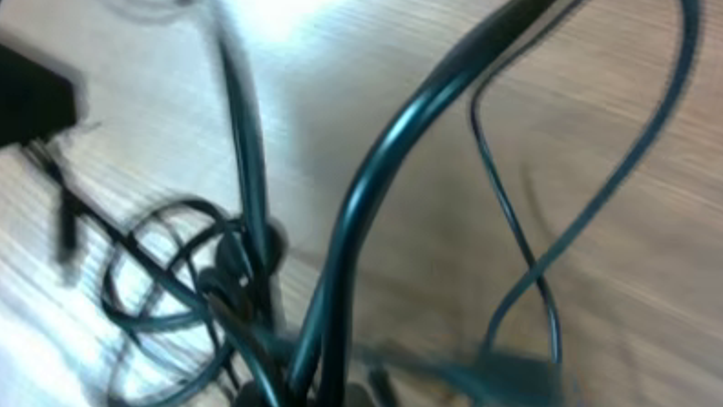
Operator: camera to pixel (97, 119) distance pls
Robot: 13.0 inches
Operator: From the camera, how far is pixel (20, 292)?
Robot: 13.9 inches
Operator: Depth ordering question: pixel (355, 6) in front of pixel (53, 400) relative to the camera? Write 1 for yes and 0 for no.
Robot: 1
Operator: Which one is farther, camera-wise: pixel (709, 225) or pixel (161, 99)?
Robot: pixel (161, 99)
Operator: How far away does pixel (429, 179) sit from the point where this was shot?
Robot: 10.8 inches
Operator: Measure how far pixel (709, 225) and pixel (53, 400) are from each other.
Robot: 14.1 inches
